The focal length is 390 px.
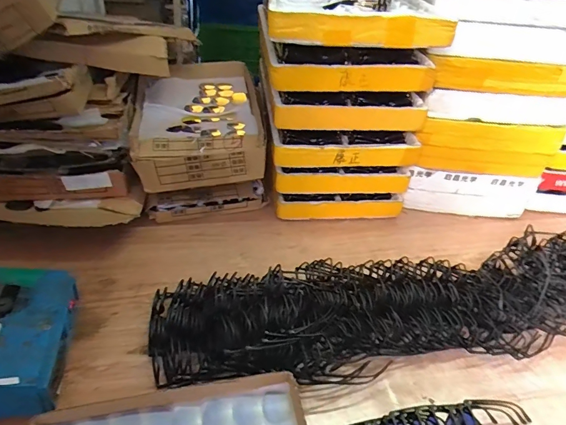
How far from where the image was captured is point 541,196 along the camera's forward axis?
3.902ft

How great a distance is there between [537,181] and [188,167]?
926 mm

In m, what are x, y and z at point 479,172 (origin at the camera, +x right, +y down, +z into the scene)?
(0.539, -0.111, 1.068)

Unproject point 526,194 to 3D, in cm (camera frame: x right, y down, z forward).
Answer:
(68.1, -5.0, 109.0)

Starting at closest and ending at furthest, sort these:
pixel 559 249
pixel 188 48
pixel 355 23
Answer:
pixel 355 23, pixel 559 249, pixel 188 48

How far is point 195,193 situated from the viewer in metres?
0.995

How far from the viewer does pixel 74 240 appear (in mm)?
864

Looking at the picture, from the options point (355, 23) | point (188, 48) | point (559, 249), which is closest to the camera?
point (355, 23)

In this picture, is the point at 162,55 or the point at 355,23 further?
the point at 162,55

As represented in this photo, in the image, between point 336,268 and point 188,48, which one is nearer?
point 336,268

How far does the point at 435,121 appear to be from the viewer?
37.70 inches

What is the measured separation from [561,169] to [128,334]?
1.214 m

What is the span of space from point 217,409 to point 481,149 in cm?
88.4

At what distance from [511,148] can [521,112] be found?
0.312ft

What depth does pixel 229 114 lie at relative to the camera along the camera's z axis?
3.600 feet

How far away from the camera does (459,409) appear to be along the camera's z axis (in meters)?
0.618

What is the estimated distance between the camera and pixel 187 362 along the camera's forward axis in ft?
2.232

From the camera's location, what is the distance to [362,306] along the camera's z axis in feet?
2.492

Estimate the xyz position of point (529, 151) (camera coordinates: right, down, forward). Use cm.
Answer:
(64.0, -15.8, 101.1)

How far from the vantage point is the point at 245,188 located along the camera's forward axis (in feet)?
3.495

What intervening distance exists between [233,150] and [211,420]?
569 mm

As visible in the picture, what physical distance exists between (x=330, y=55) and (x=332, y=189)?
1.157 ft

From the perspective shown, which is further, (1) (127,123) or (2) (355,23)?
(1) (127,123)
